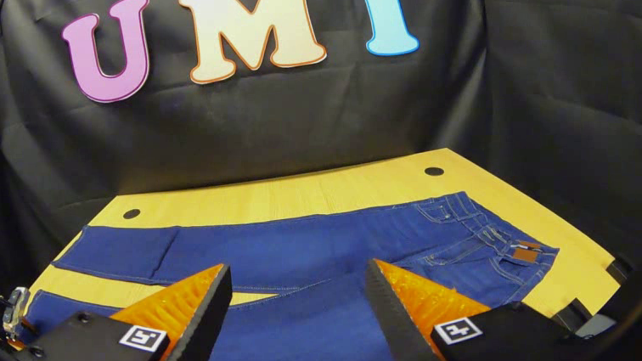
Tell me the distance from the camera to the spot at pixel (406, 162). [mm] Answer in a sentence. The spot at pixel (406, 162) lies at roughly 777 mm from the camera.
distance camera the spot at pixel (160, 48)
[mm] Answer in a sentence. Seen from the camera, the spot at pixel (160, 48) lies at a depth of 511 mm.
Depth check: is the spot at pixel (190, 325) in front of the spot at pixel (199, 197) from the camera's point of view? Yep.
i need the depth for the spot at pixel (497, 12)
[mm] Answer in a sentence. In this image, the depth of the spot at pixel (497, 12) is roughly 619 mm.
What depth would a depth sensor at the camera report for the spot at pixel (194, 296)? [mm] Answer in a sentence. The z-distance from the camera to the spot at pixel (194, 296) is 110 mm.
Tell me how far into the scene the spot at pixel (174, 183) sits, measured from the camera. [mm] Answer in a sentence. From the viewpoint of this photo, the spot at pixel (174, 183) is 707 mm away.
